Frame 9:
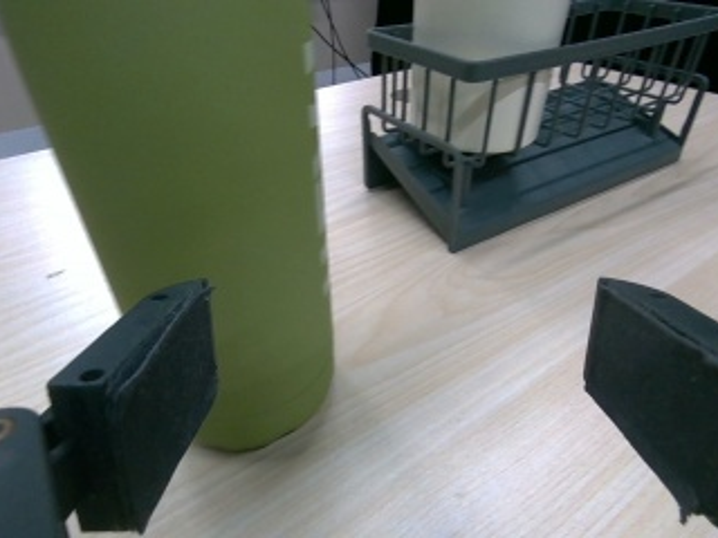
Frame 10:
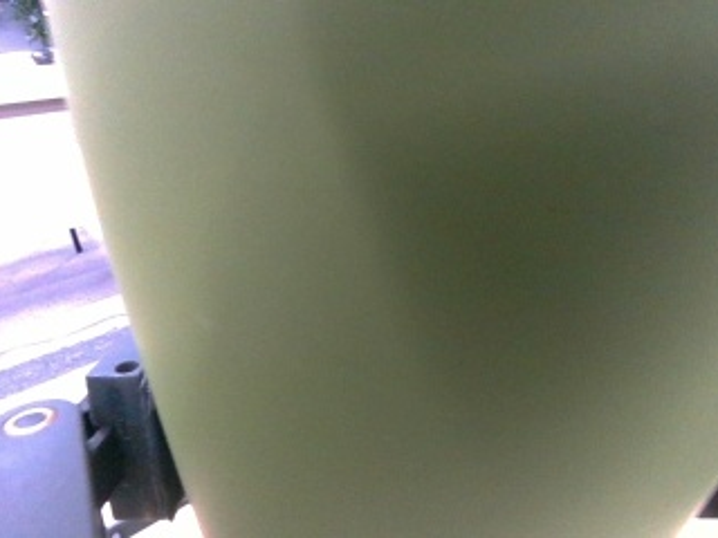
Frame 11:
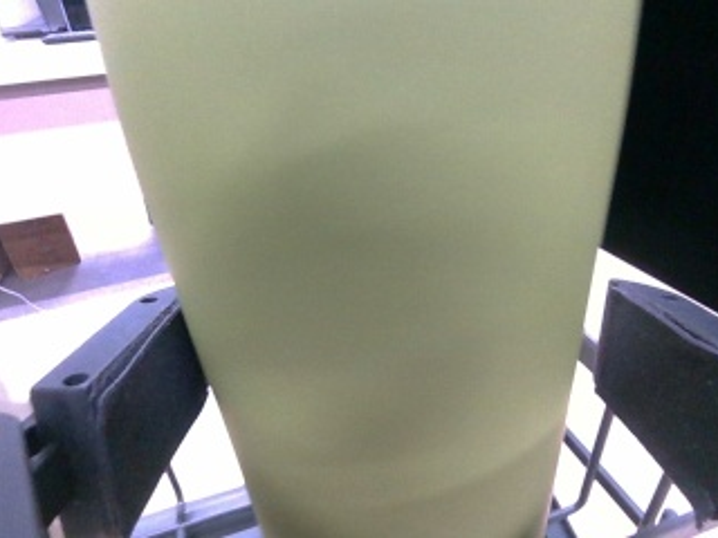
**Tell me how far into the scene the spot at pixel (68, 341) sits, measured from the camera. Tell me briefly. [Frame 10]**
The spot at pixel (68, 341) sits about 142.4 centimeters away.

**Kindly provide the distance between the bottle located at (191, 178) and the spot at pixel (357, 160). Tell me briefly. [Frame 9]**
Looks like 28.2 centimeters.

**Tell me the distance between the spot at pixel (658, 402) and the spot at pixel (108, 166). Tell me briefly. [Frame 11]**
approx 158.1 centimeters

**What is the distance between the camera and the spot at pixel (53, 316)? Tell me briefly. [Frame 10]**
Roughly 152.5 centimeters from the viewpoint.

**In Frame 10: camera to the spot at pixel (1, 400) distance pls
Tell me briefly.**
I'd say 121.6 centimeters.

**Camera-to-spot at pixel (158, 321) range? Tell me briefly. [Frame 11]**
That's 8.1 centimeters.

